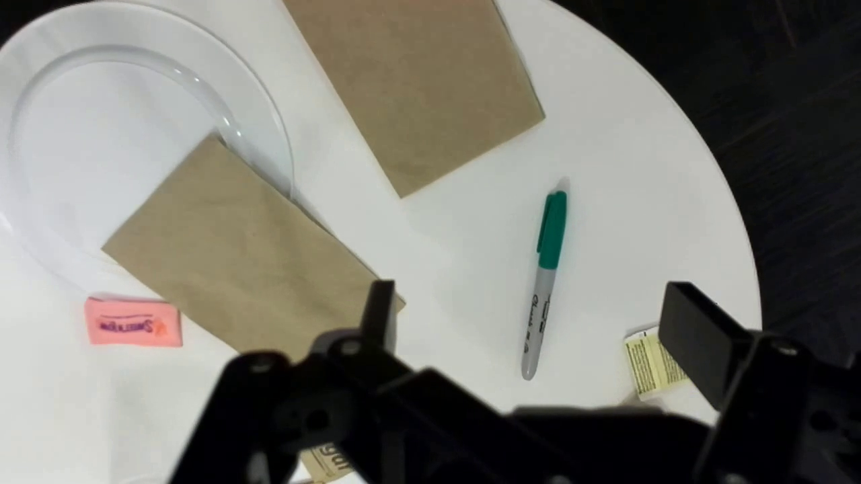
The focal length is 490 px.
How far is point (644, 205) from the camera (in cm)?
32.1
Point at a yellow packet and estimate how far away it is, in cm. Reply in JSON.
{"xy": [648, 366], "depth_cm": 35.4}
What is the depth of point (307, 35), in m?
0.28
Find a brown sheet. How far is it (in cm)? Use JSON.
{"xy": [249, 249], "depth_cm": 31.0}
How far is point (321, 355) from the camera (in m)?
0.11
